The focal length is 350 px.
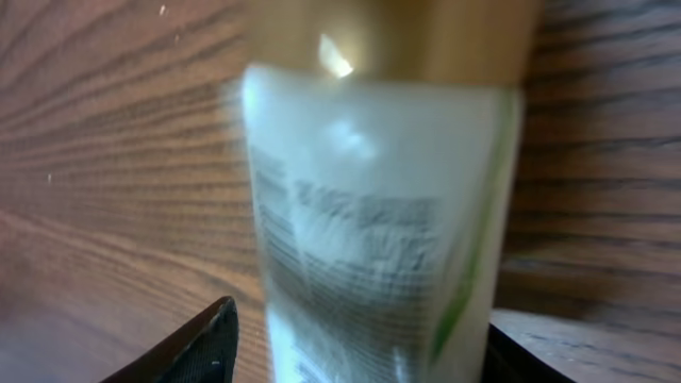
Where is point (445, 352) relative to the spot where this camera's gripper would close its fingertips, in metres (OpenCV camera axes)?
(0.023, 0.000, -0.022)

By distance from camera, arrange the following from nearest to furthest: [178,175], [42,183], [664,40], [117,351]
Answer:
1. [664,40]
2. [178,175]
3. [42,183]
4. [117,351]

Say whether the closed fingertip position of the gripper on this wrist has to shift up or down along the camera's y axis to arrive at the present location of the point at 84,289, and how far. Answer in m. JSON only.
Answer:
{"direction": "down", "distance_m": 0.027}

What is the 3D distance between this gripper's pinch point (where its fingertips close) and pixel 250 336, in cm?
7.5

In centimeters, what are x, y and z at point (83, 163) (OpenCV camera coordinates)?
(-12.4, -1.3, 16.8)

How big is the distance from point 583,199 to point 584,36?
0.117 ft

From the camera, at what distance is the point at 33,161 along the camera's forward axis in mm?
189

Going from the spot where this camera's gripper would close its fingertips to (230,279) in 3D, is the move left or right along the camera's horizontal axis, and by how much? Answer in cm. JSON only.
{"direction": "left", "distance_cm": 4.5}

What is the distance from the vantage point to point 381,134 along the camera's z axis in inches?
3.03

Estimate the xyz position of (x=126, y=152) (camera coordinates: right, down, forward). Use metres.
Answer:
(-0.092, -0.016, 0.150)

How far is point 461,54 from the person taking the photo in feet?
0.244

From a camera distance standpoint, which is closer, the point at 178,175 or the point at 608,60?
the point at 608,60

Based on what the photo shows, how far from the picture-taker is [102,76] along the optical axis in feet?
0.462

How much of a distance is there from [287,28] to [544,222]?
84mm

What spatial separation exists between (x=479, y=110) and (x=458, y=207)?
0.022m

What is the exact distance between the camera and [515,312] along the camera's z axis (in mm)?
96

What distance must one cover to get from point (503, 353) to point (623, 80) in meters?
0.060

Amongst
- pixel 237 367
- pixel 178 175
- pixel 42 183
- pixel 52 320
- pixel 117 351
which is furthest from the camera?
pixel 52 320

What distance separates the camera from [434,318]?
7.3 centimetres

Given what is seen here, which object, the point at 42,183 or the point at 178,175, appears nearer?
the point at 178,175

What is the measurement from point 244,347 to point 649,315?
14.5 centimetres

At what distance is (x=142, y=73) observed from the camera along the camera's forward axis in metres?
0.130

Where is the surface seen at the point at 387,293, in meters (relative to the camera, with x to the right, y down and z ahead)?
(0.011, 0.022, 0.073)

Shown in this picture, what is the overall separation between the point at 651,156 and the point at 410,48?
0.183ft

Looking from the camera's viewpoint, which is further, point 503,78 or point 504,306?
point 504,306

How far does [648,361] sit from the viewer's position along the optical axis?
0.085m

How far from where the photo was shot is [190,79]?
4.75 inches
